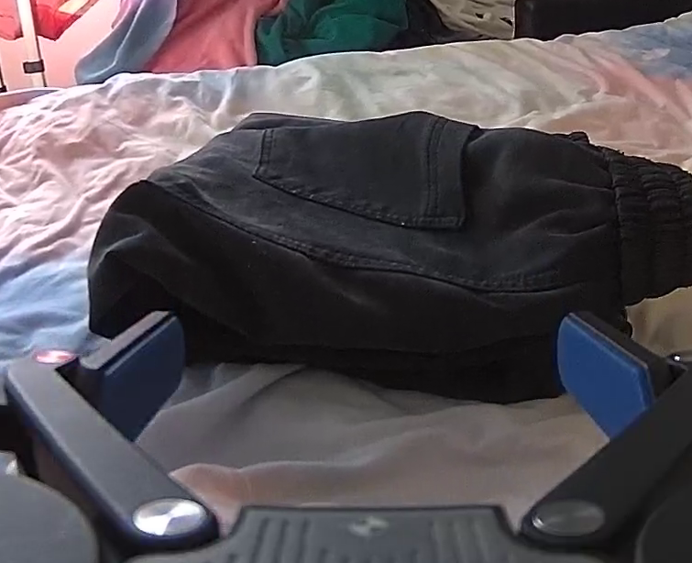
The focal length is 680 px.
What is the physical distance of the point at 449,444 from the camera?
324 mm

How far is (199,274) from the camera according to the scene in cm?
34.6

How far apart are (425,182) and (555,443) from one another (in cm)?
18.3

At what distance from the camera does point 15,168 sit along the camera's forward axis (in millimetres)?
619

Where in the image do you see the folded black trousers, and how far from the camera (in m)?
(388, 234), 0.395 m

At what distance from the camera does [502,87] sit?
0.751 m

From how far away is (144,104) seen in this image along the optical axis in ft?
2.324

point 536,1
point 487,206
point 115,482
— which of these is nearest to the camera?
point 115,482

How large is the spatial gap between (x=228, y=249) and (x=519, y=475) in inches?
7.26

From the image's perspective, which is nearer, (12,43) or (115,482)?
(115,482)

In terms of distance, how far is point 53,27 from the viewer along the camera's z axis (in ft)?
4.520

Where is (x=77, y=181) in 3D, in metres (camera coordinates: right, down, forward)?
(-0.251, -0.087, 0.600)

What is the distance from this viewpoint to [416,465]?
0.314m

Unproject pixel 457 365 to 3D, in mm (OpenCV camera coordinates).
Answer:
(58, 45, 355)

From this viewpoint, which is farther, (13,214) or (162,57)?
(162,57)

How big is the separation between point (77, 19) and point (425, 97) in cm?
105.8

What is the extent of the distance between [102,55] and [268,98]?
90.1 cm

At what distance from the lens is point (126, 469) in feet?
0.233
